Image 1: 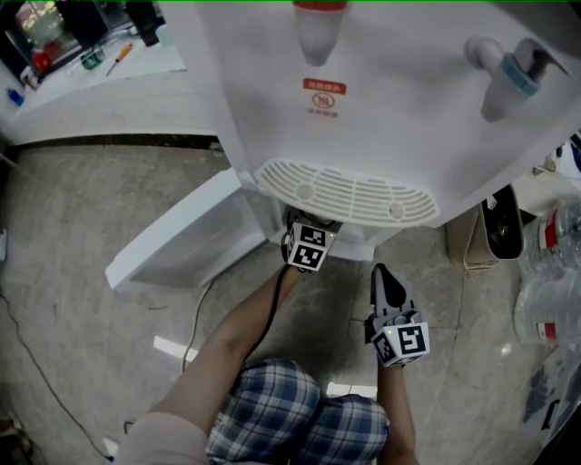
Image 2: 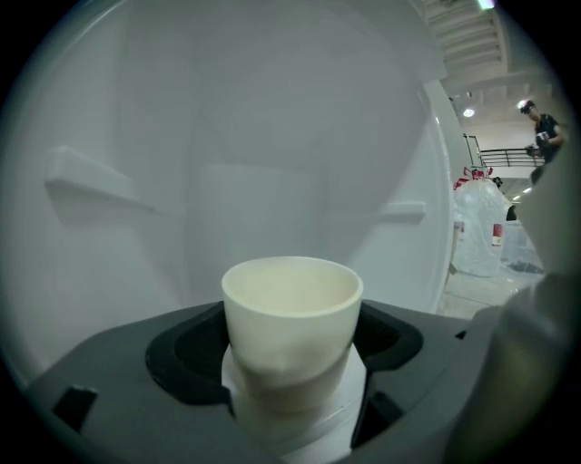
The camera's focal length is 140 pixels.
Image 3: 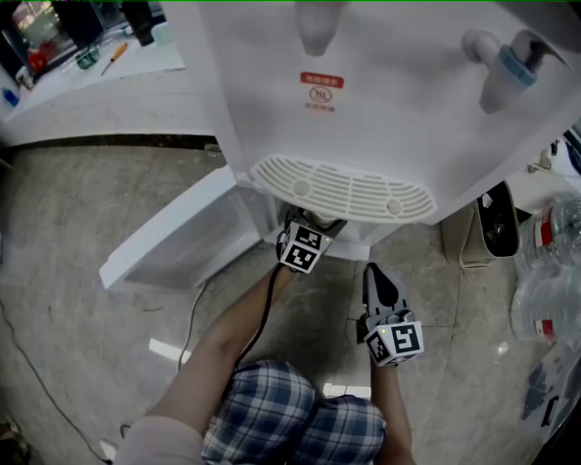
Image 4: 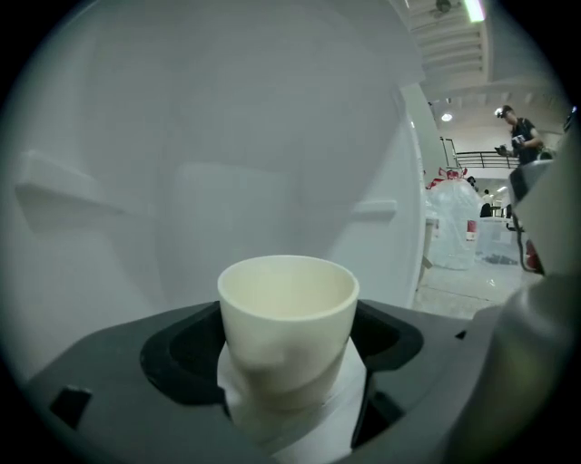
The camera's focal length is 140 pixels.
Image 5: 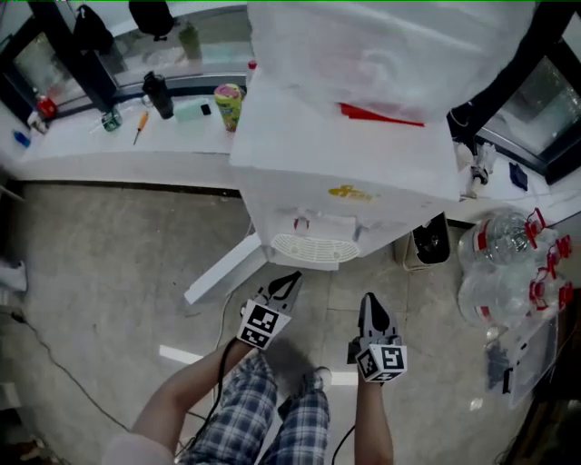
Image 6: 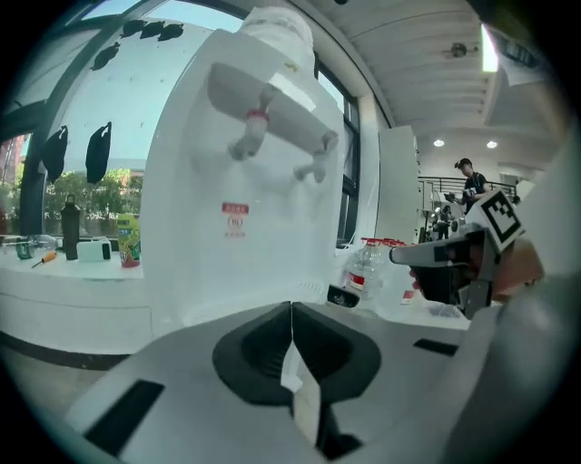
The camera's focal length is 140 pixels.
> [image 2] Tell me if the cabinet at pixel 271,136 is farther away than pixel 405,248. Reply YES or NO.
YES
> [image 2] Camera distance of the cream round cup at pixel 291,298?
12.1 cm
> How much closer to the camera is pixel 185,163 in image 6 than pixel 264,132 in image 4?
7.4 cm
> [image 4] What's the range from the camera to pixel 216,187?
17.8 cm
